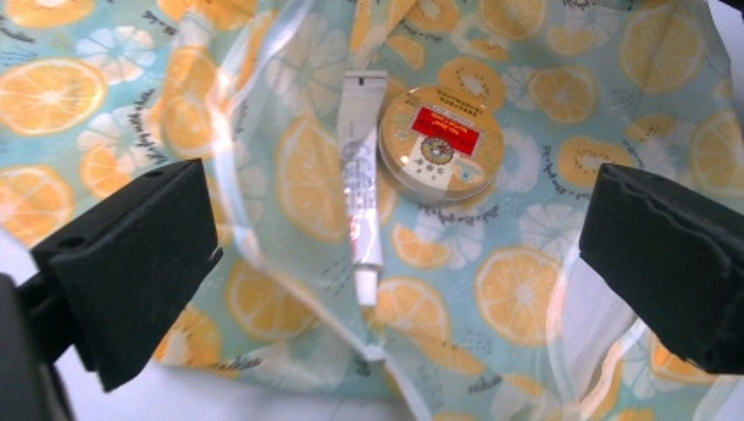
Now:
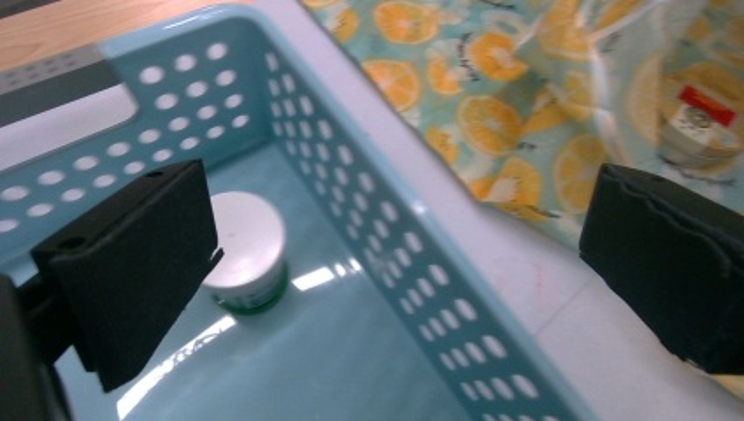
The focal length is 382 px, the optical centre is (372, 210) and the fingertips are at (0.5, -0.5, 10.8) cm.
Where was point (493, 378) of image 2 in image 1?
out of view
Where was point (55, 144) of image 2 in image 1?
out of view
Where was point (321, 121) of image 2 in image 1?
out of view
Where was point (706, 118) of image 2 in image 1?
[446, 149]
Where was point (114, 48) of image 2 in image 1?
out of view
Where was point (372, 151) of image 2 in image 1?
out of view
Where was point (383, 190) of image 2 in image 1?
out of view
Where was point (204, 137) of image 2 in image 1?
out of view
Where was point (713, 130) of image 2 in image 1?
[454, 164]
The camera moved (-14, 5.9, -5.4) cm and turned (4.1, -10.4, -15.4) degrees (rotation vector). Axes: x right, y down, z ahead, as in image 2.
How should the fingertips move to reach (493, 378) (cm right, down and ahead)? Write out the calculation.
Match in image 1: out of view, so can't triangulate
Depth ≈ 13.8 cm
Right of the camera = (x - centre x) · depth / focal length = (493 - 372) · 13.8 / 382 = 4.4 cm
Down from the camera = (y - centre y) · depth / focal length = (378 - 210) · 13.8 / 382 = 6.1 cm
From the fingertips = (right, down, depth) - fingertips = (4.4, 6.1, 13.8) - (0.5, -0.5, 10.8) = (3.9, 6.6, 3.0) cm
Between the fingers? no
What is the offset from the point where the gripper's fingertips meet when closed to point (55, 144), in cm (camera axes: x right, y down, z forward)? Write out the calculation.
Match in image 1: out of view, so can't triangulate
Depth ≈ 16.7 cm
Right of the camera = (x - centre x) · depth / focal length = (55 - 372) · 16.7 / 382 = -13.9 cm
Down from the camera = (y - centre y) · depth / focal length = (144 - 210) · 16.7 / 382 = -2.9 cm
From the fingertips = (right, down, depth) - fingertips = (-13.9, -2.9, 16.7) - (0.5, -0.5, 10.8) = (-14.4, -2.4, 5.9) cm
Between the fingers? no
